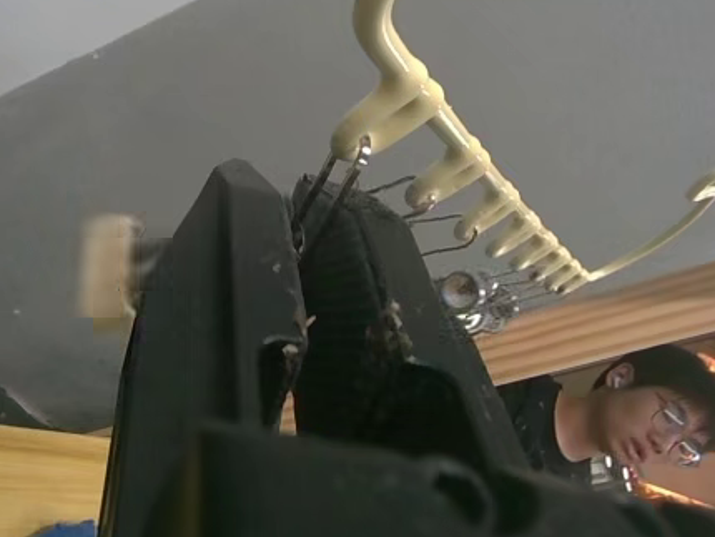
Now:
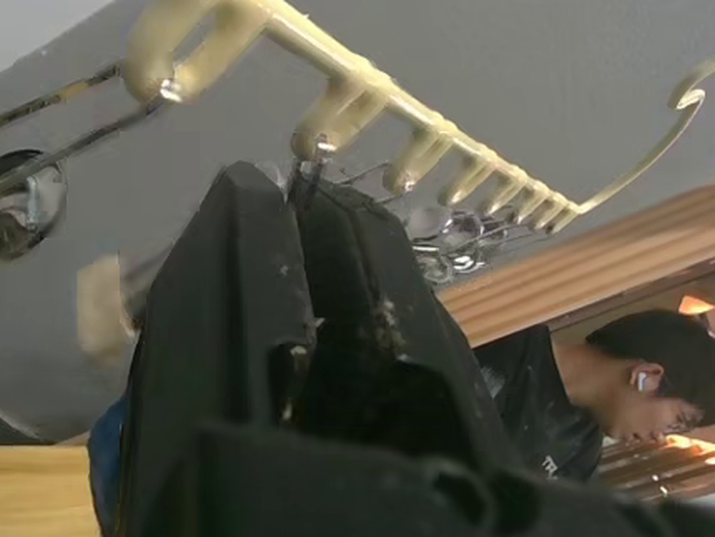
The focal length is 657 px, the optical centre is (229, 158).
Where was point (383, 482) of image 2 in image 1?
on the gripper
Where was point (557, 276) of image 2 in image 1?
[577, 330]
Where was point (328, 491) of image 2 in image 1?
on the gripper
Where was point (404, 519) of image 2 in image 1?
on the gripper
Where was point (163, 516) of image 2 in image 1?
on the gripper
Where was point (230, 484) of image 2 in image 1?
on the gripper
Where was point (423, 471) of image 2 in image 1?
on the gripper
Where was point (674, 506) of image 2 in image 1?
on the gripper
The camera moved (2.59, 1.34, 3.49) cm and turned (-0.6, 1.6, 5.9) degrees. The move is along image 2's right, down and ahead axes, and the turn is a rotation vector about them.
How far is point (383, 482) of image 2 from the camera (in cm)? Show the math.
Same point in image 1: it moves with the camera, so can't triangulate
Estimated depth ≈ 4.8 cm
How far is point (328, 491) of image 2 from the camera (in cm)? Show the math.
Same point in image 1: it moves with the camera, so can't triangulate
Estimated depth ≈ 4.6 cm
